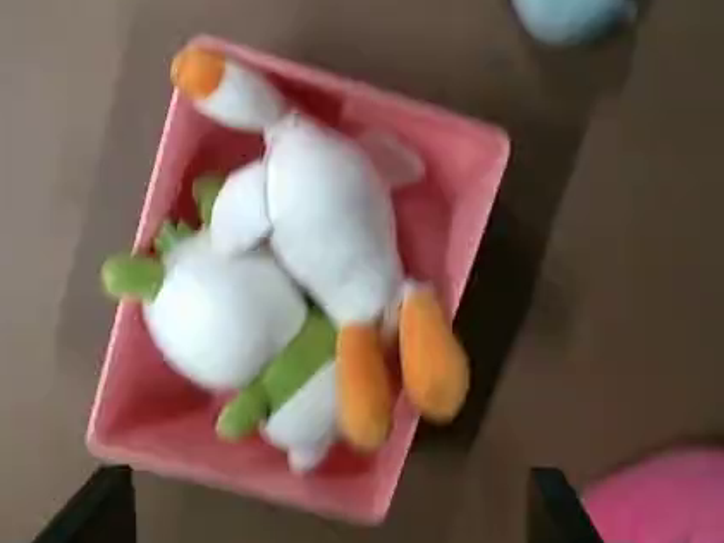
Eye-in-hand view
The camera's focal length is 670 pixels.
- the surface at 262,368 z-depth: 19.9 inches
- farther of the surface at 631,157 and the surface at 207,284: the surface at 631,157
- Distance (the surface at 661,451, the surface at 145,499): 19.2 inches
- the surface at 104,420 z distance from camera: 20.6 inches
